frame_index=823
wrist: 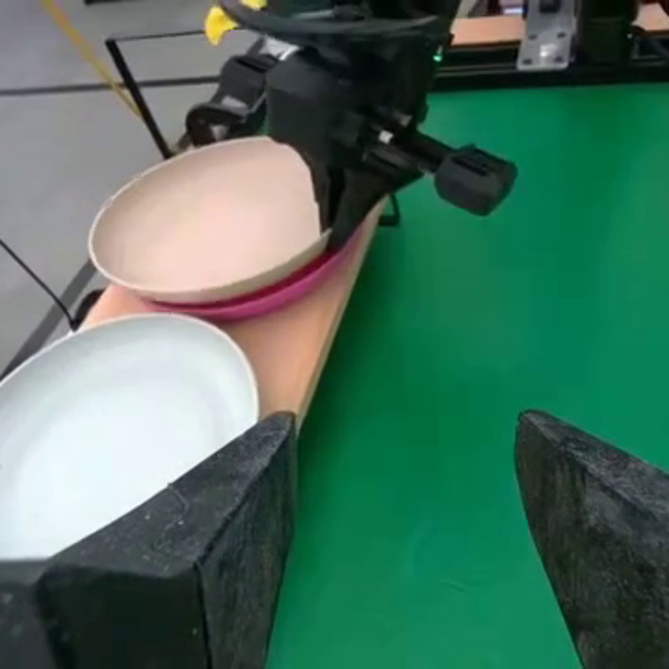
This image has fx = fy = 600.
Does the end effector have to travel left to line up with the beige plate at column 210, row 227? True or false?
True
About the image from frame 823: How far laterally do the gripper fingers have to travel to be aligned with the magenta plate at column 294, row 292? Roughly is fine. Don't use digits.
Left five centimetres
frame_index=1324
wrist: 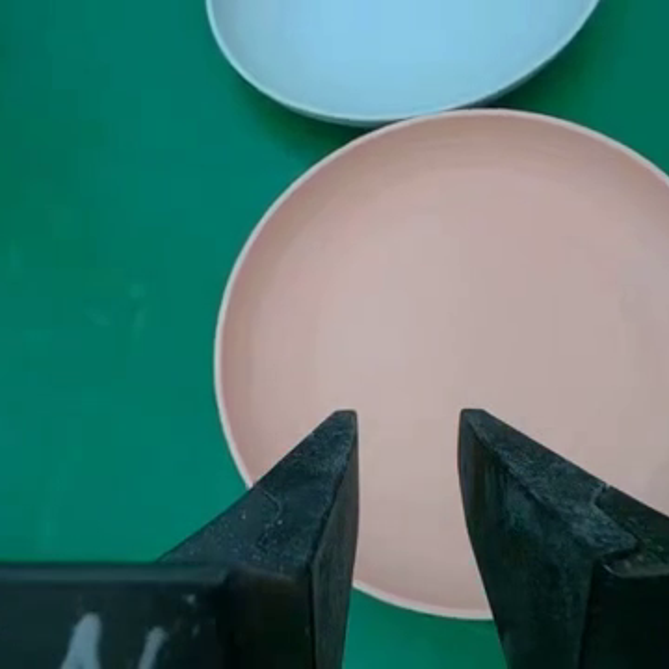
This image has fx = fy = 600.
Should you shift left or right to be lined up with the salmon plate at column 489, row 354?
Right
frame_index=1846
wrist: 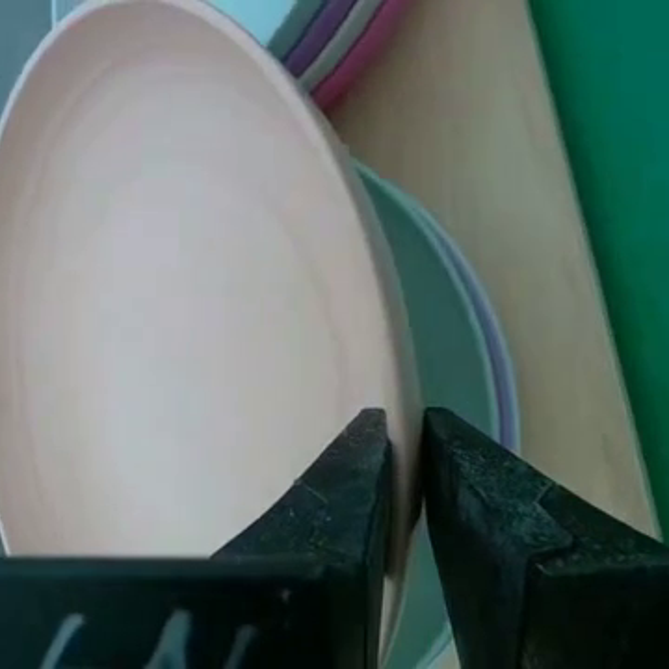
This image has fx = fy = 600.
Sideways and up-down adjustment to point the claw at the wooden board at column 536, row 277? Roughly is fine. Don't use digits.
Right five centimetres; up one centimetre
